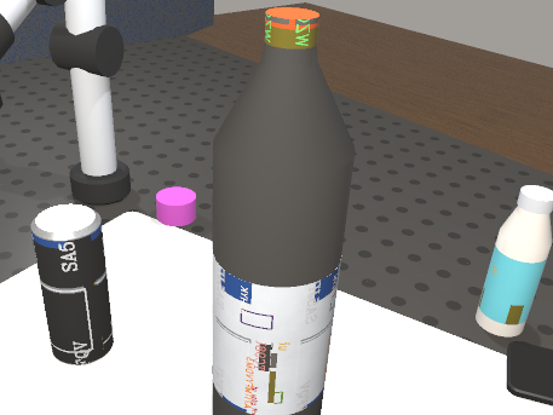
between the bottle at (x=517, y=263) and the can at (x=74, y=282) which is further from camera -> The bottle lies farther out.
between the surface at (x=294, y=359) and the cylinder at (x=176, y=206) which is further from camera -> The cylinder at (x=176, y=206) lies farther out.
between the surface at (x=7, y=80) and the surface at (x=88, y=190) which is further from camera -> The surface at (x=7, y=80) lies farther out.
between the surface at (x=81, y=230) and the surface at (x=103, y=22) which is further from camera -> The surface at (x=103, y=22) lies farther out.
